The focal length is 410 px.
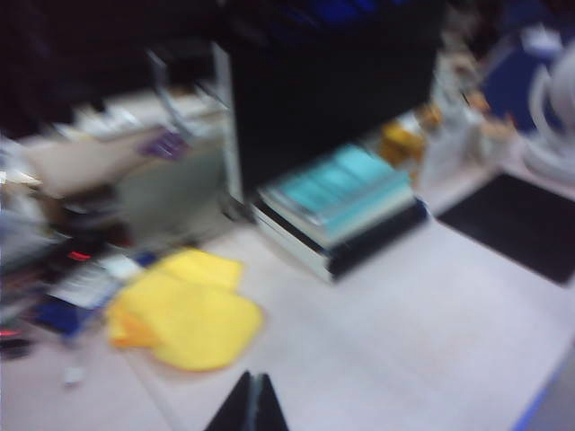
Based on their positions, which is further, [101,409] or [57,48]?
[57,48]

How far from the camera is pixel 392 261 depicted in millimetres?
767

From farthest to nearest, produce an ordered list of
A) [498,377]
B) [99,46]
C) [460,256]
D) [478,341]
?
[460,256] > [99,46] > [478,341] > [498,377]

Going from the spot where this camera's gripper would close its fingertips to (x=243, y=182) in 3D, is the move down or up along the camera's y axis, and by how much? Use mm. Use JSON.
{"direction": "up", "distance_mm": 86}

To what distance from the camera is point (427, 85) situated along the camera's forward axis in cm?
82.4

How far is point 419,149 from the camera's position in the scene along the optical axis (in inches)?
34.96

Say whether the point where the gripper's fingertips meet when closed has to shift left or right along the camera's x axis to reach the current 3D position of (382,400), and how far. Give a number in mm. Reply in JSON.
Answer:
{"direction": "right", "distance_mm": 125}

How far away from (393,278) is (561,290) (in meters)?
0.290

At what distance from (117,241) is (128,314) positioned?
0.190 m

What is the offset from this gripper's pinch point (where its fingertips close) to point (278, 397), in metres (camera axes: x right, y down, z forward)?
(-0.012, 0.202, 0.448)

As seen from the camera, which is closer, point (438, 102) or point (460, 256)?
point (460, 256)

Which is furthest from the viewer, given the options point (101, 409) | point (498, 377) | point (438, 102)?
point (438, 102)

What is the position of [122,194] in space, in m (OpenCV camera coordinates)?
(-0.281, -0.036, 0.667)

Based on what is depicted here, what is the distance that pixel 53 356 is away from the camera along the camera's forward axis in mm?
582

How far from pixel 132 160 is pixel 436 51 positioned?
2.007ft

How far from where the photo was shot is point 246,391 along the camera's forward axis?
0.287ft

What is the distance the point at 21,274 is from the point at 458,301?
71.2cm

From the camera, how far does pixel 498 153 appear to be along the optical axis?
42.70 inches

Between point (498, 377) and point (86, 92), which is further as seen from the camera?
point (86, 92)

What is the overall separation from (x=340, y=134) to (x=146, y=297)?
0.402 m

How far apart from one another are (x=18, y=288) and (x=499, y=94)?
1.236 m

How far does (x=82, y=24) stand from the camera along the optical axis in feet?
2.161

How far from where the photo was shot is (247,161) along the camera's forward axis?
56.6 cm

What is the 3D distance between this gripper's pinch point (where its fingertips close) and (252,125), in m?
0.475

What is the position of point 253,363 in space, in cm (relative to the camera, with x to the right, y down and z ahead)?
(-5.9, 21.0, 58.4)

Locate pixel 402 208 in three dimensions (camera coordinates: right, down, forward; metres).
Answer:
(0.216, -0.016, 0.825)

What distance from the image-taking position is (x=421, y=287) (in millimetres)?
716
